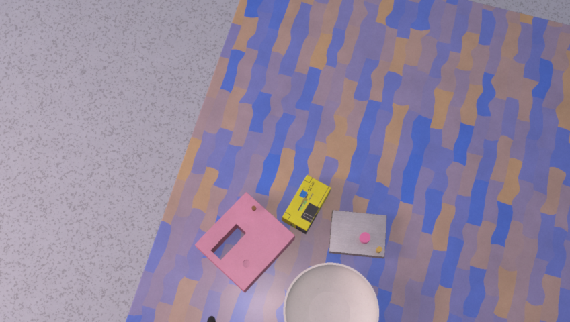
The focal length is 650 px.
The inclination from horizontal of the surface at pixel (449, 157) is 0 degrees.
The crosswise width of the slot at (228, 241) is 2cm.
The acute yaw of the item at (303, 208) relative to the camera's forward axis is 29 degrees.
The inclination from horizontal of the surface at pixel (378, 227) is 0 degrees.
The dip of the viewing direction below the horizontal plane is 72 degrees.
